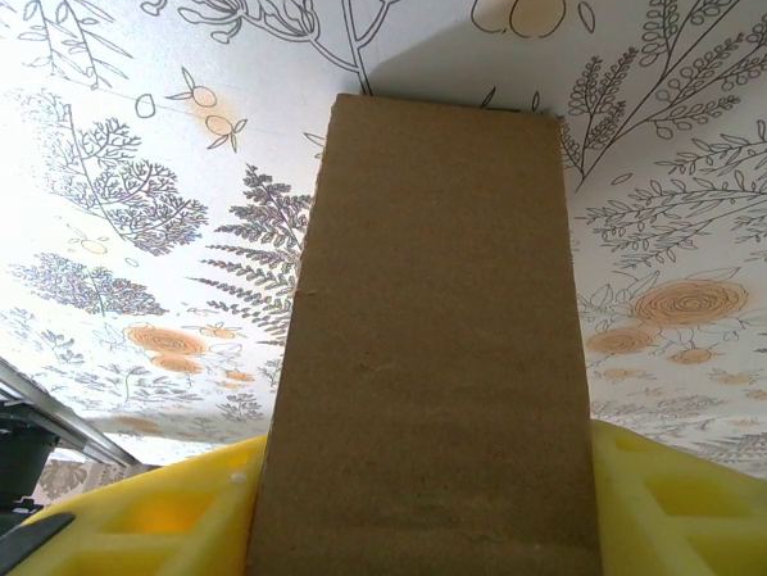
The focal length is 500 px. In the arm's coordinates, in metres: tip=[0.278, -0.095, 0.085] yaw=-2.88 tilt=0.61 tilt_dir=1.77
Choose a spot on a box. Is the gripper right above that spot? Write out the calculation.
Box: pixel (436, 320)
Where the gripper would land: (431, 156)
Error right in the picture ≈ 0.002 m
Error up in the picture ≈ 0.020 m, after correcting for the viewing angle (in raw pixels, the point is below the landing spot)
Picture right, in the arm's axes = (cos(yaw), sin(yaw)) = (cos(-2.88), sin(-2.88)) = (-0.966, -0.259)
Picture up, in the arm's axes = (-sin(yaw), cos(yaw)) = (0.259, -0.966)
Move = error right × picture right + error up × picture up = 0.002 × (-0.966, -0.259) + 0.020 × (0.259, -0.966) = (0.003, -0.020) m
Target = tip + move = (0.278, -0.095) + (0.003, -0.020) = (0.281, -0.115) m
Distance to move = √(0.003² + (-0.020)²) = 0.02022 m
Lined up (within 0.02 m)? 0.02022 ≥ 0.02, so no
